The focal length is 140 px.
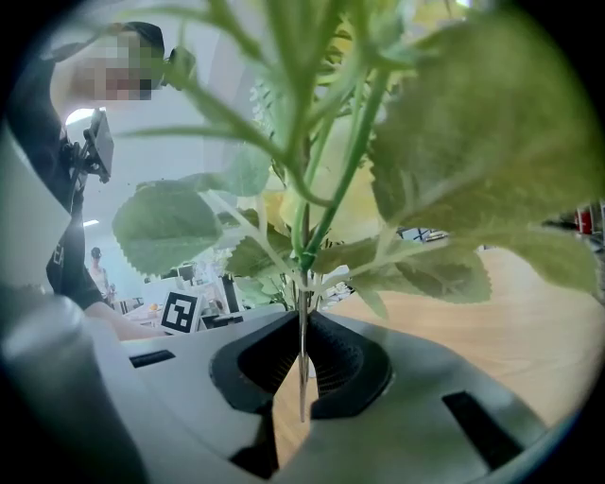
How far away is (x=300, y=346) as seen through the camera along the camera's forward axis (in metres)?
0.091

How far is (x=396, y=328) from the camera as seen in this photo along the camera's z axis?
11.11 inches
